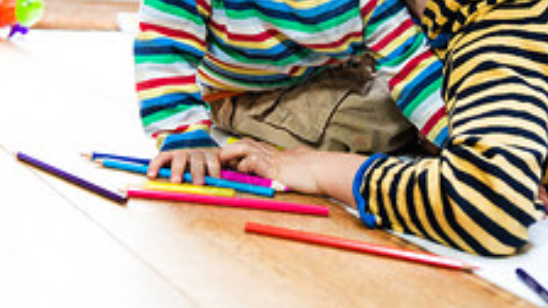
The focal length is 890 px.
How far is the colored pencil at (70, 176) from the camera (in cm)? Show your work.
Edges: (14, 154), (127, 202)
Actual size across the view: about 14.4 cm
Apparent size = sqrt((127 - 14)^2 + (202 - 154)^2) = 123 px
Distance = focal length * actual size / apparent size = 890 * 14.4 / 123 = 104.2 cm
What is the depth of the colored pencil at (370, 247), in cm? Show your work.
Edges: (244, 225), (474, 267)
Actual size across the view: about 24.4 cm
Apparent size = sqrt((474 - 244)^2 + (267 - 225)^2) = 234 px
Distance = focal length * actual size / apparent size = 890 * 24.4 / 234 = 92.8 cm
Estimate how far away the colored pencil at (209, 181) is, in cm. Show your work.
Edges: (96, 161), (274, 193)
Actual size across the view: about 22.2 cm
Apparent size = sqrt((274 - 96)^2 + (193 - 161)^2) = 181 px
Distance = focal length * actual size / apparent size = 890 * 22.2 / 181 = 109.2 cm
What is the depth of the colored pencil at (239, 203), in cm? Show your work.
Edges: (126, 192), (328, 211)
Actual size across the view: about 23.5 cm
Apparent size = sqrt((328 - 126)^2 + (211 - 192)^2) = 203 px
Distance = focal length * actual size / apparent size = 890 * 23.5 / 203 = 103.0 cm
